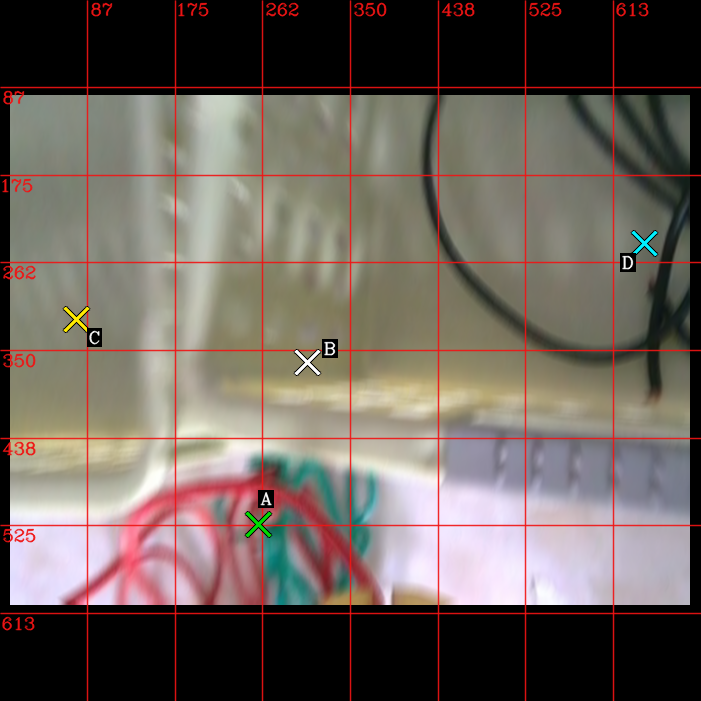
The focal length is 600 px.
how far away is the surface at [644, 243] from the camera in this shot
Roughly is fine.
17 cm
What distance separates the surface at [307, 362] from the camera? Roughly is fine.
17 cm
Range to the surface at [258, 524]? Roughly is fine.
21 cm
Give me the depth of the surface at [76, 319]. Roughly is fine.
27 cm
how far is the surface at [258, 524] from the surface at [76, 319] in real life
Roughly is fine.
13 cm
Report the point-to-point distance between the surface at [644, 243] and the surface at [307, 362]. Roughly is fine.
10 cm
